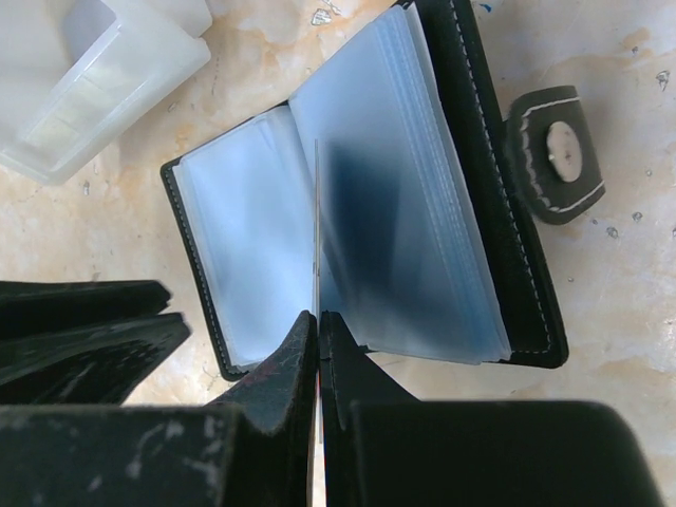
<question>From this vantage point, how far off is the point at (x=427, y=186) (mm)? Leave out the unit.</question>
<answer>129</answer>
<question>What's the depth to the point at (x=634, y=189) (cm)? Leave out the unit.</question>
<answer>13</answer>
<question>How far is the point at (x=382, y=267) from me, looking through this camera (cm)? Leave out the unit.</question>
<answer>15</answer>
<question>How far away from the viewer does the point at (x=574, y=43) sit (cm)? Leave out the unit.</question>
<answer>13</answer>
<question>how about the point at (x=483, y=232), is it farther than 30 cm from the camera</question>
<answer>no</answer>
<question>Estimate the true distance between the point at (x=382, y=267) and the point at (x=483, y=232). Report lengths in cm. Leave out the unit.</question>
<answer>4</answer>
